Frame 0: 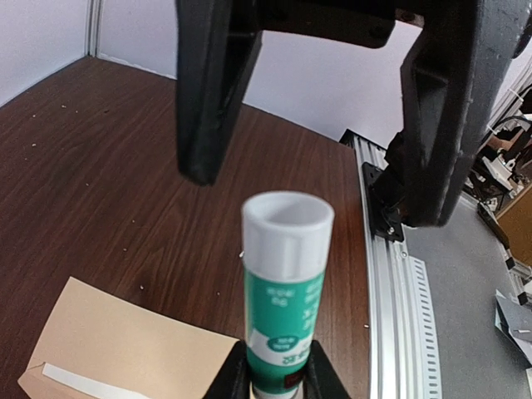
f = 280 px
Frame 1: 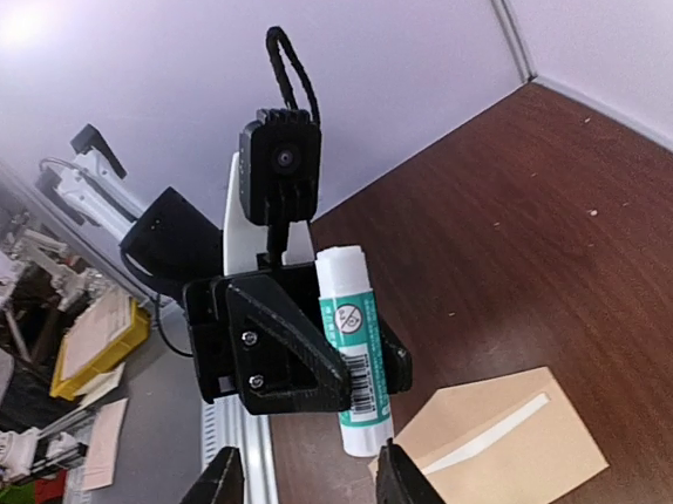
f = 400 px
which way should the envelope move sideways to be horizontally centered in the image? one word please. Left.
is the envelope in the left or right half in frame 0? Left.
